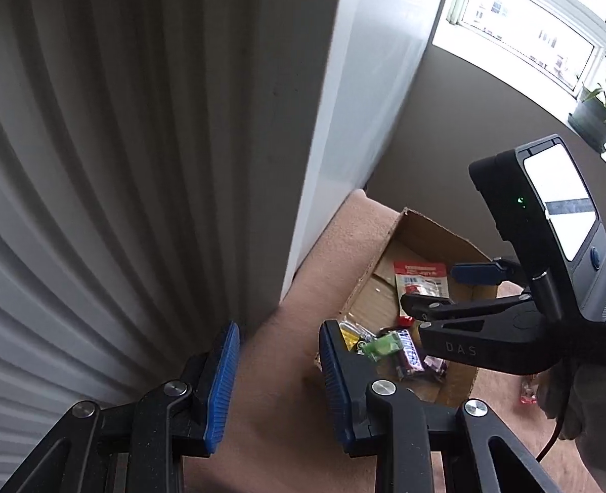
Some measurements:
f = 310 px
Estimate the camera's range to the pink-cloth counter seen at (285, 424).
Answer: approx. 28.0 cm
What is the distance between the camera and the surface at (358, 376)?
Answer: approx. 7.7 cm
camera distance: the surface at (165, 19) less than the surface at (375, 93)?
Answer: yes
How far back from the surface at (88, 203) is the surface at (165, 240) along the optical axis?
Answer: approx. 11.6 cm
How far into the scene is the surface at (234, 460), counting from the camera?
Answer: approx. 25.1 cm
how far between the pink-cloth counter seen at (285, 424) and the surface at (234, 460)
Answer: approx. 6.5 cm
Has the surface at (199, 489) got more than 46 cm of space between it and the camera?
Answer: no
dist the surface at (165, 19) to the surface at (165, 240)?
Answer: approx. 22.6 cm
